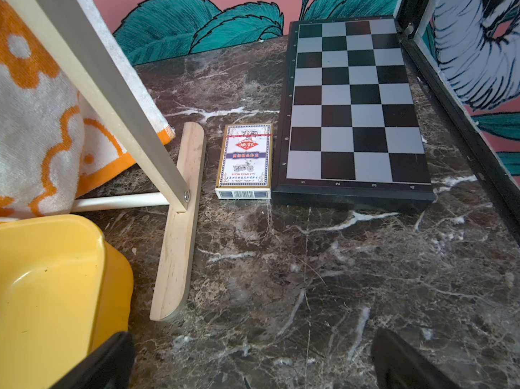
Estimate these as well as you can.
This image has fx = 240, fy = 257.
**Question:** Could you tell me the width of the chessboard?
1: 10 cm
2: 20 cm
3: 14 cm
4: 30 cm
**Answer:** 3

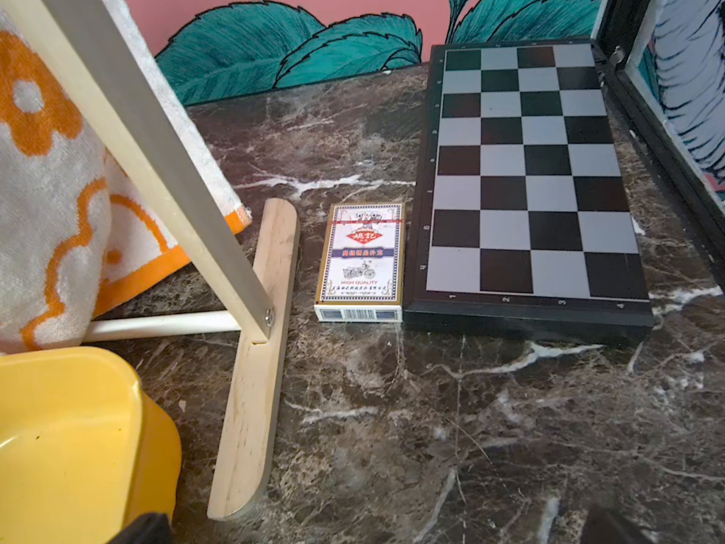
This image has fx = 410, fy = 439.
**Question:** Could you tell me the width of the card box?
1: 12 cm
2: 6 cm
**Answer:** 2

